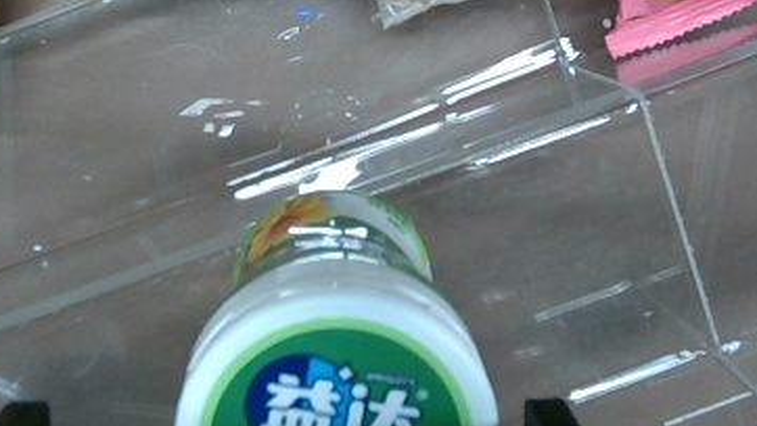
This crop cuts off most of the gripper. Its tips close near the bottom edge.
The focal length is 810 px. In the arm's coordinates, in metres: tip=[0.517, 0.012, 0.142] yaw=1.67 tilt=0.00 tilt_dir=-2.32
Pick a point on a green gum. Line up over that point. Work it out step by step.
Green gum: at (337, 414)
Going straight down, the gripper lands at: (295, 409)
Error right in the picture ≈ 0.008 m
Error up in the picture ≈ 0.009 m
Picture right, in the arm's axes = (cos(yaw), sin(yaw)) = (cos(1.67), sin(1.67)) = (-0.099, 0.995)
Picture up, in the arm's axes = (-sin(yaw), cos(yaw)) = (-0.995, -0.099)
Move = error right × picture right + error up × picture up = 0.008 × (-0.099, 0.995) + 0.009 × (-0.995, -0.099) = (-0.010, 0.007) m
New position = tip + move = (0.517, 0.012) + (-0.010, 0.007) = (0.507, 0.019) m
Length of the move = √((-0.010)² + 0.007²) = 0.012 m
Already lined up (within 0.02 m)? 0.012 < 0.02, so yes
